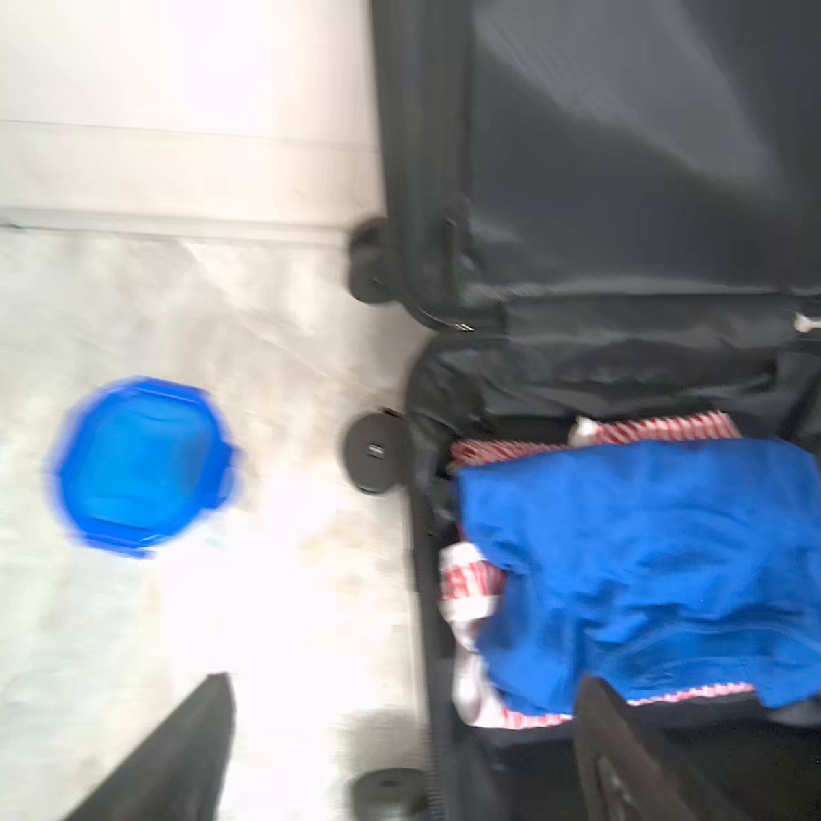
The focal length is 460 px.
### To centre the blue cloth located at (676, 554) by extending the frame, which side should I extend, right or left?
right

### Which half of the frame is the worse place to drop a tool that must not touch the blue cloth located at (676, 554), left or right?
right

